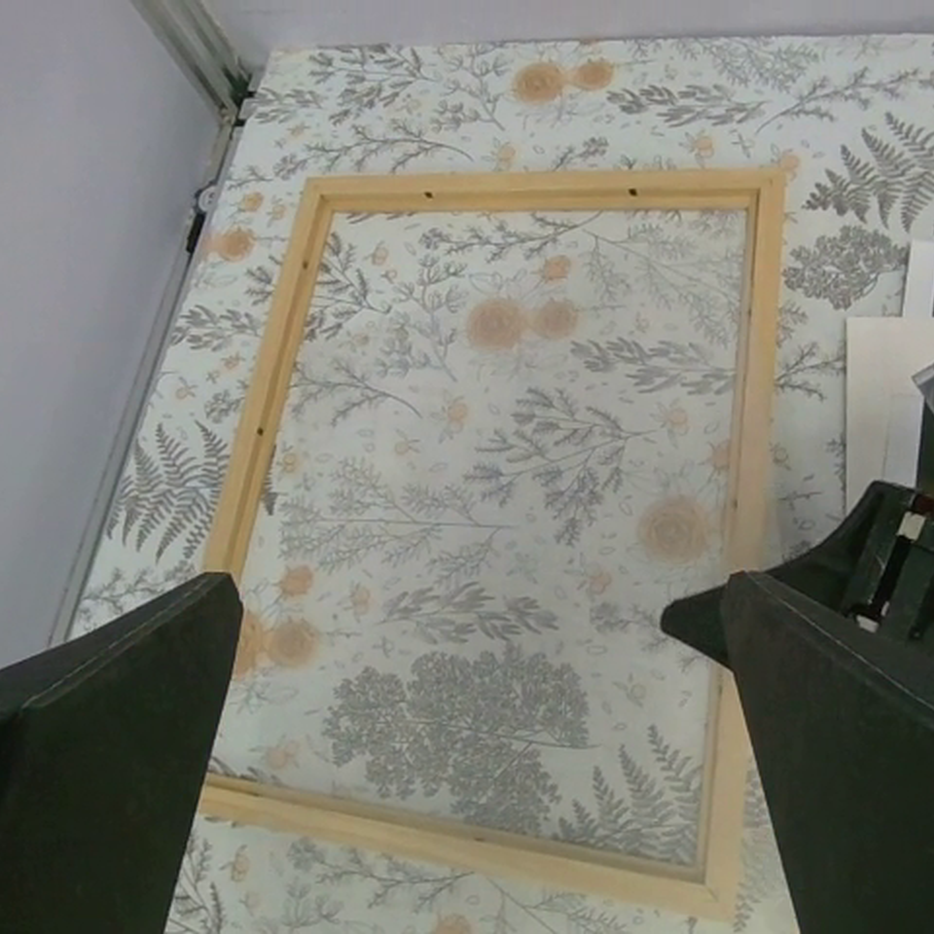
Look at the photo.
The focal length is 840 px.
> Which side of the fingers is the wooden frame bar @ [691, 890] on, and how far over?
right by 10.0cm
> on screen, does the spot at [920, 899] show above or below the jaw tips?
below
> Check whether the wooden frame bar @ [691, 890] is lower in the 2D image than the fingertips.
yes
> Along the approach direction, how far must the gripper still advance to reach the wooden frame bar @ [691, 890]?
roughly 2.8cm
